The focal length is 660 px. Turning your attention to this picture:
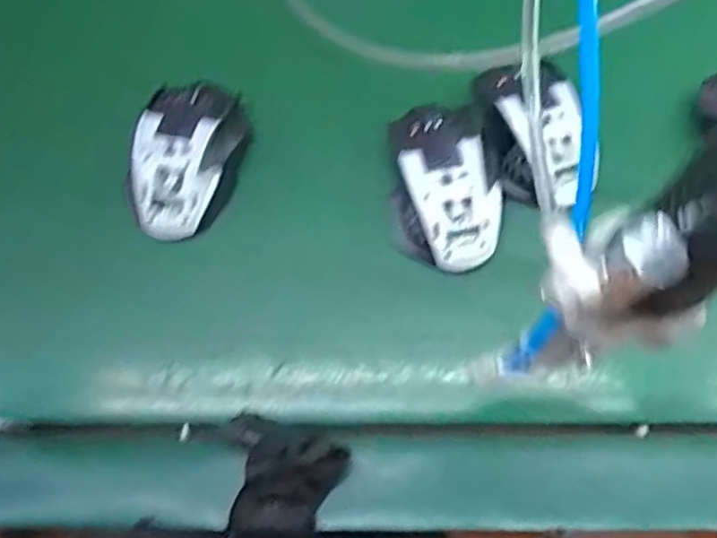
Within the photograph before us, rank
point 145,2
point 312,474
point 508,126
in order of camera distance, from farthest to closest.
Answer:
point 145,2, point 508,126, point 312,474

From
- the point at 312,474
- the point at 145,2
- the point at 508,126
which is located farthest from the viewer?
the point at 145,2

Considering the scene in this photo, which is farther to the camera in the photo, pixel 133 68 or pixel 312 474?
pixel 133 68

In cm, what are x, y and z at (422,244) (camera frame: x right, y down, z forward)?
(4.2, -1.6, 43.1)

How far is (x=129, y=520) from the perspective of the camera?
36.7 cm

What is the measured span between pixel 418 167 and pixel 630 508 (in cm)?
23.5

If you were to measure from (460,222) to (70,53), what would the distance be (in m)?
0.370

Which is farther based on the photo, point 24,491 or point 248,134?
point 248,134

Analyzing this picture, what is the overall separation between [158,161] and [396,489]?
10.34 inches

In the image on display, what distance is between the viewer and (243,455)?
1.242ft

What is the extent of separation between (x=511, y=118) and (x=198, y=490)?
0.997 ft

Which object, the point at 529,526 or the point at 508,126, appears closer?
the point at 529,526

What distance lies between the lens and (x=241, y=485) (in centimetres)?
37.2

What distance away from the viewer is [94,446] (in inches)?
15.85

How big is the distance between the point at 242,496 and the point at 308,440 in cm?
5.0

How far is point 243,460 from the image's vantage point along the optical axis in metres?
0.378

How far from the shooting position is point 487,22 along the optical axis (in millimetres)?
538

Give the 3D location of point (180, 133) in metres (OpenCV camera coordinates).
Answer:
(-0.121, -0.092, 0.444)

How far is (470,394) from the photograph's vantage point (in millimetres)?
435

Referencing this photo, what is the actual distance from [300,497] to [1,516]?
0.553 ft

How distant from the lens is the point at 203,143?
445 mm

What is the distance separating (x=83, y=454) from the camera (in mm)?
398

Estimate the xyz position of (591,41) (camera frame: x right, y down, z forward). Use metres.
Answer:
(0.059, -0.058, 0.166)
